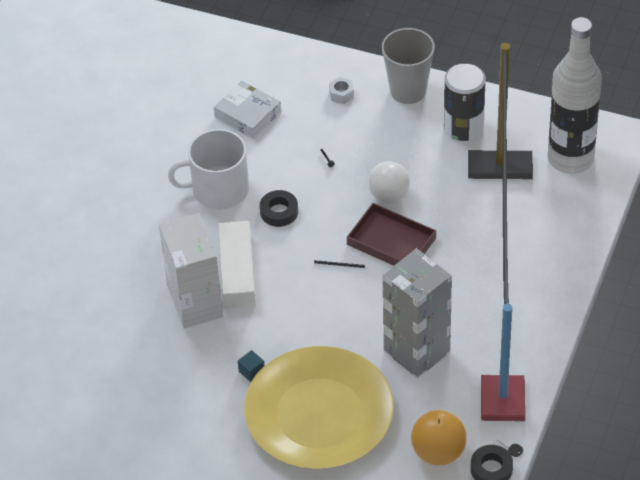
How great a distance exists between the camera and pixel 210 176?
11.534ft

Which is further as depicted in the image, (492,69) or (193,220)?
(492,69)

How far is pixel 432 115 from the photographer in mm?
3690

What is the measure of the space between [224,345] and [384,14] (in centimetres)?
177.1

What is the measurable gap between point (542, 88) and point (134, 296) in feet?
5.388

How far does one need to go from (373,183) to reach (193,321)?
0.370 m

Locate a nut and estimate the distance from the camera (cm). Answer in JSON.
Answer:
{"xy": [341, 95], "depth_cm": 369.8}

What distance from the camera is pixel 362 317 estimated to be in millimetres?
3427

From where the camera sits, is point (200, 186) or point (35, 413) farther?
point (200, 186)

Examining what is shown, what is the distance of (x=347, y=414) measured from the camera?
330.8cm

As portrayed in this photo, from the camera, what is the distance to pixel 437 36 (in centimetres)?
496.7

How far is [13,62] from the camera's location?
3.800 m

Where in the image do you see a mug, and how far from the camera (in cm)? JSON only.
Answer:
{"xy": [216, 169], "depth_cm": 362.5}

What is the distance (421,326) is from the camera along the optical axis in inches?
128.26

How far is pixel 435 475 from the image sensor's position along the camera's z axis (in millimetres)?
3239

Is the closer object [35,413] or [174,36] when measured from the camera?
[35,413]

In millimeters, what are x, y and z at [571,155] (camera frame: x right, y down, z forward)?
(402, -135, 3565)

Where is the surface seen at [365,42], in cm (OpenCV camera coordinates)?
(10.1, -44.0, 496.2)

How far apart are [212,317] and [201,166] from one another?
0.988ft
